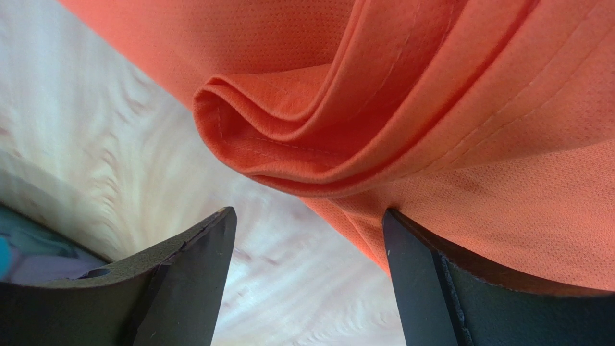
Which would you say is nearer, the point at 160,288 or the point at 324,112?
the point at 160,288

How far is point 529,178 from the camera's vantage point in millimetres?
114

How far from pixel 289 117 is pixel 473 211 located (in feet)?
0.286

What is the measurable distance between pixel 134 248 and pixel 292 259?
0.160 metres

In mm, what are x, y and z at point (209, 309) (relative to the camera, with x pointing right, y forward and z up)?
(-37, 111, -48)

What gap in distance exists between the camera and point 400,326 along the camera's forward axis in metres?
0.223

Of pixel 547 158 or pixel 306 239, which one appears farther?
pixel 306 239

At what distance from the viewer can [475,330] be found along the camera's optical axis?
0.217 feet

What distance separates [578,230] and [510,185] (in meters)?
0.036

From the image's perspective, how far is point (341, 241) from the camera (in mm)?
179

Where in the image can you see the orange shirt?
(469, 108)

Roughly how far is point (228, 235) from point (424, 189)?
8.6cm

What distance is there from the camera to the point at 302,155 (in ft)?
0.382

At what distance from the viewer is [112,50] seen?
0.451 ft

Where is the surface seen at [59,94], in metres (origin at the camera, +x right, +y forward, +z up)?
(-0.138, 0.168, 0.044)

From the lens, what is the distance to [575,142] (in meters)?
0.097

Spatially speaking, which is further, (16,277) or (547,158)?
(16,277)

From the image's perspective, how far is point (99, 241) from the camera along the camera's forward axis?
28.9 cm
